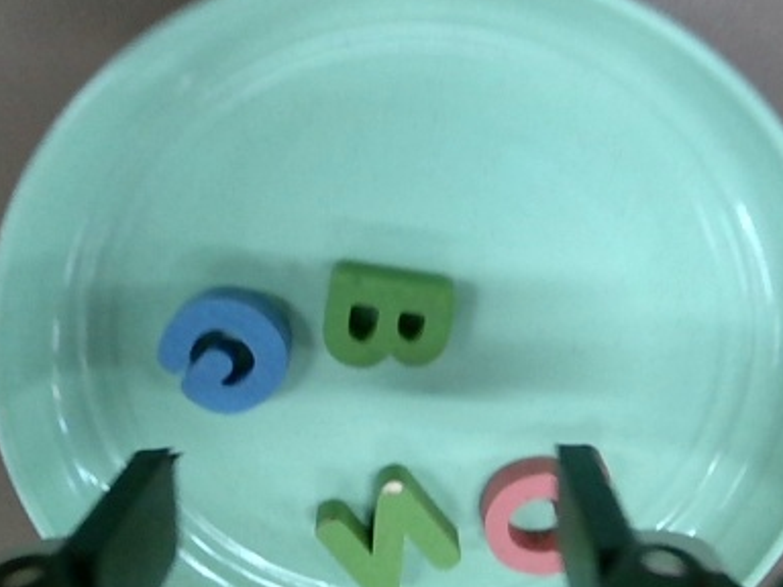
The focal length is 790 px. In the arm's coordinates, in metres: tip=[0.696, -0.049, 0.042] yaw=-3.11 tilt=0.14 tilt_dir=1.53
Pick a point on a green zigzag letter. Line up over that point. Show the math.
Green zigzag letter: at (386, 535)
Spot straight below the gripper: (374, 377)
Offset right in the image ≈ 0.003 m
Offset up in the image ≈ -0.045 m
Image right, in the arm's axes = (cos(yaw), sin(yaw)) = (cos(-3.11), sin(-3.11)) = (-1.000, -0.032)
Image up, in the arm's axes = (-sin(yaw), cos(yaw)) = (0.032, -1.000)
Move = offset right · image right + offset up · image up = 0.003 · (-1.000, -0.032) + (-0.045) · (0.032, -1.000) = (-0.004, 0.045) m
New position = tip + move = (0.696, -0.049) + (-0.004, 0.045) = (0.692, -0.004) m
Length of the move = √((-0.004)² + 0.045²) = 0.045 m
Lined up already (within 0.02 m)? 0.045 ≥ 0.02, so no
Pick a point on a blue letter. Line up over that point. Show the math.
Blue letter: at (225, 349)
Spot straight below the gripper: (374, 377)
Offset right in the image ≈ -0.037 m
Offset up in the image ≈ 0.010 m
Image right, in the arm's axes = (cos(yaw), sin(yaw)) = (cos(-3.11), sin(-3.11)) = (-1.000, -0.032)
Image up, in the arm's axes = (-sin(yaw), cos(yaw)) = (0.032, -1.000)
Move = offset right · image right + offset up · image up = -0.037 · (-1.000, -0.032) + 0.010 · (0.032, -1.000) = (0.037, -0.009) m
New position = tip + move = (0.696, -0.049) + (0.037, -0.009) = (0.733, -0.058) m
Length of the move = √(0.037² + (-0.009)²) = 0.038 m
Lined up already (within 0.02 m)? 0.038 ≥ 0.02, so no
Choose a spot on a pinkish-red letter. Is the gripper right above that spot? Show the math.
Pinkish-red letter: at (527, 518)
Spot straight below the gripper: (374, 377)
Offset right in the image ≈ 0.041 m
Offset up in the image ≈ -0.042 m
Image right, in the arm's axes = (cos(yaw), sin(yaw)) = (cos(-3.11), sin(-3.11)) = (-1.000, -0.032)
Image up, in the arm's axes = (-sin(yaw), cos(yaw)) = (0.032, -1.000)
Move = offset right · image right + offset up · image up = 0.041 · (-1.000, -0.032) + (-0.042) · (0.032, -1.000) = (-0.042, 0.041) m
New position = tip + move = (0.696, -0.049) + (-0.042, 0.041) = (0.654, -0.008) m
Length of the move = √((-0.042)² + 0.041²) = 0.059 m
Lined up (within 0.02 m)? 0.059 ≥ 0.02, so no
